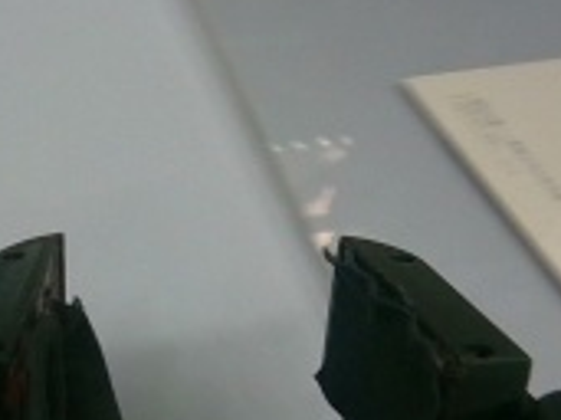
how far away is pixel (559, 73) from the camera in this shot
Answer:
9.9 inches
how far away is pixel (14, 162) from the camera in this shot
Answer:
6.4 inches
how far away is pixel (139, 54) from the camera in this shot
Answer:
8.0 inches
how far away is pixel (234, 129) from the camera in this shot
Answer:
7.6 inches
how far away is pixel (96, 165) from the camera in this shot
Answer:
6.7 inches
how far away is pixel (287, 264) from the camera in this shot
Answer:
6.5 inches
